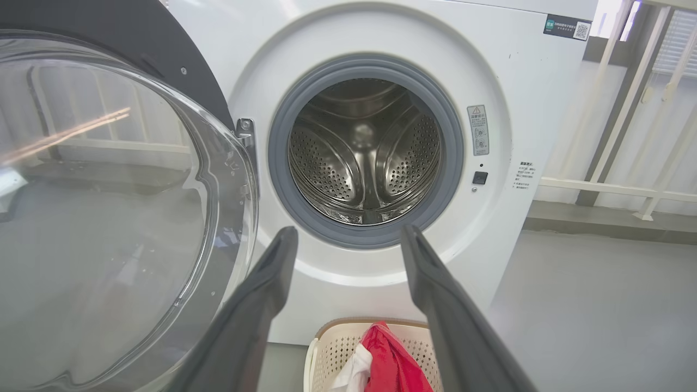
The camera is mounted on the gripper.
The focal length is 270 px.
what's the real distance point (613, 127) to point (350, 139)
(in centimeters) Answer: Estimated: 138.0 cm.
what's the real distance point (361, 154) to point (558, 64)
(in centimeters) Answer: Estimated: 51.7 cm.
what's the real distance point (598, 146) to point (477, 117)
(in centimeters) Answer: Estimated: 140.8 cm.
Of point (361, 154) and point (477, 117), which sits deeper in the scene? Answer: My answer is point (361, 154).
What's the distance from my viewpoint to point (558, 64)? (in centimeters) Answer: I'd estimate 36.9 cm.
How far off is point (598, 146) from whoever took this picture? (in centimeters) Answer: Around 132.3 cm.
